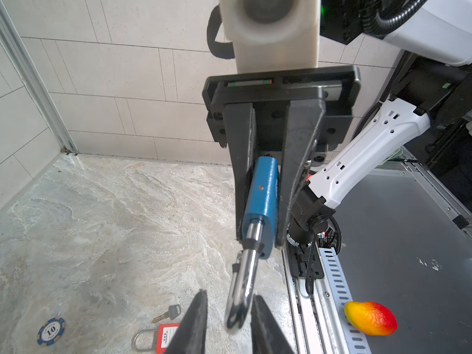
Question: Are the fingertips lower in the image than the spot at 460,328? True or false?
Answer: False.

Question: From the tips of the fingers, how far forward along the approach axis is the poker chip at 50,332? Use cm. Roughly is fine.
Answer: Something like 15cm.

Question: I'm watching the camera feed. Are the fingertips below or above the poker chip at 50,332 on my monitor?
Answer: In the shot, the fingertips are above the poker chip at 50,332.

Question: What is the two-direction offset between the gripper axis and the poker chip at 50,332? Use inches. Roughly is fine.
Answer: Shift 12in left and 11in down.

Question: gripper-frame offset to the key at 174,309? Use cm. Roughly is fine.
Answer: Shift 10cm left, 29cm down and 19cm forward.

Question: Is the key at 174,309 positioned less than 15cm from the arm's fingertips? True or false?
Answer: false

